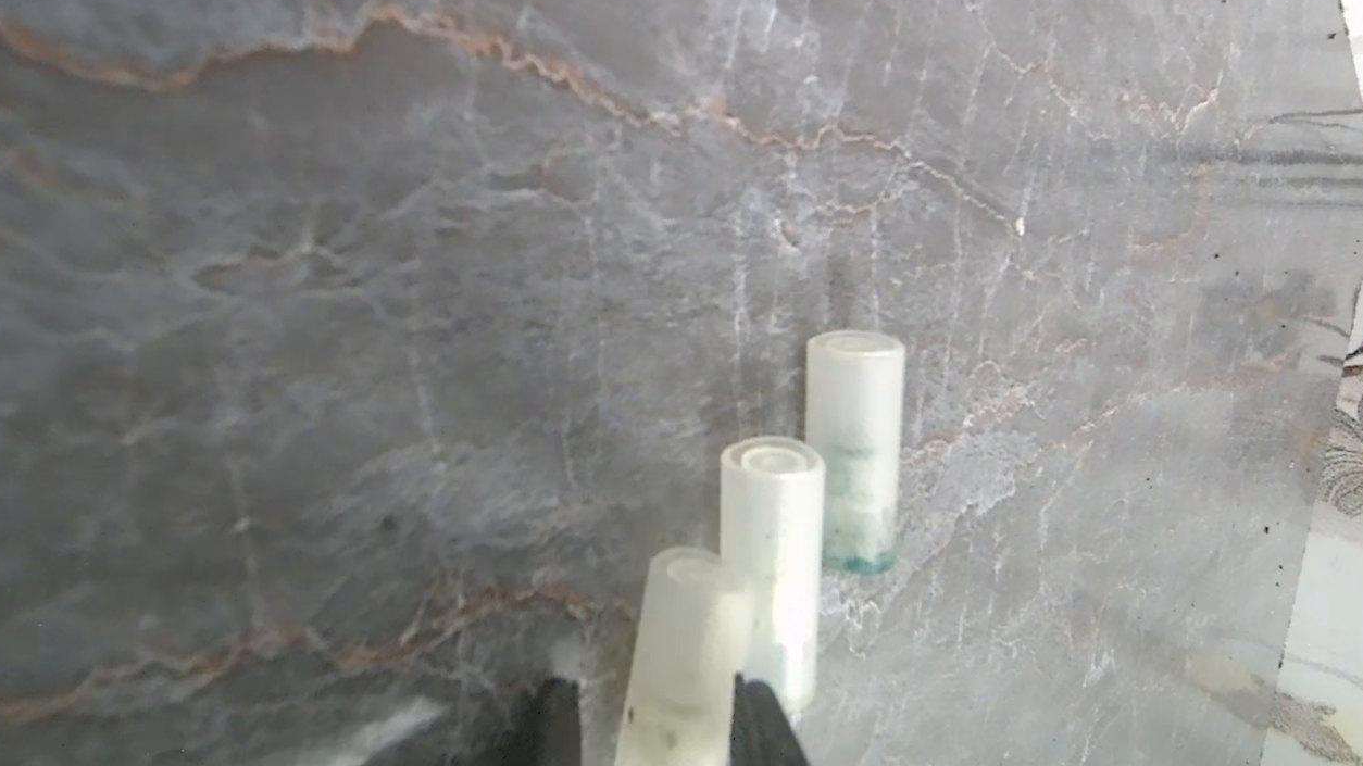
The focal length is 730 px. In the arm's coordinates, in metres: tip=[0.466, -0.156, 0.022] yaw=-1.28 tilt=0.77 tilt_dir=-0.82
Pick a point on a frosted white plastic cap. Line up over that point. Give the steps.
Frosted white plastic cap: pixel (689, 624)
Spot straight below the gripper: (647, 718)
Error right in the image: about 0.006 m
Error up in the image: about 0.011 m
Image right, in the arm's axes = (cos(yaw), sin(yaw)) = (cos(-1.28), sin(-1.28)) = (0.287, -0.958)
Image up, in the arm's axes = (-sin(yaw), cos(yaw)) = (0.958, 0.287)
Move = error right * image right + error up * image up = 0.006 * (0.287, -0.958) + 0.011 * (0.958, 0.287) = (0.012, -0.003) m
Goal = tip + move = (0.466, -0.156) + (0.012, -0.003) = (0.478, -0.159) m
Length of the move = sqrt(0.012^2 + (-0.003)^2) = 0.012 m
Lined up before the move (within 0.02 m)? 0.012 < 0.02, so yes
